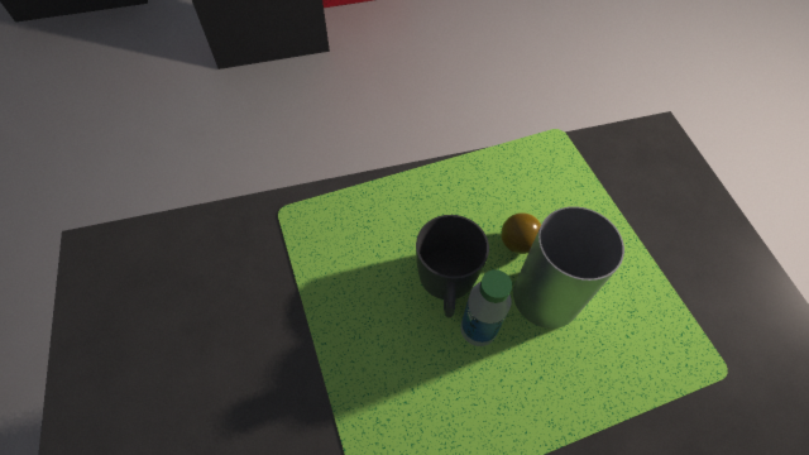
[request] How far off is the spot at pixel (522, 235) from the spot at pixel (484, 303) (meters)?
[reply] 0.143
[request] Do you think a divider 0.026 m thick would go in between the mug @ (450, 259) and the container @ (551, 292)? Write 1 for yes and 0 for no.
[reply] 1
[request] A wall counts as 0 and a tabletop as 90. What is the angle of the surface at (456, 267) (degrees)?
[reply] 90
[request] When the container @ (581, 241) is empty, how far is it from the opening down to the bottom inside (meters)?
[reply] 0.131
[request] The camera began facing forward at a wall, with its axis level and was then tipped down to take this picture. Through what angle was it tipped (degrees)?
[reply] 59
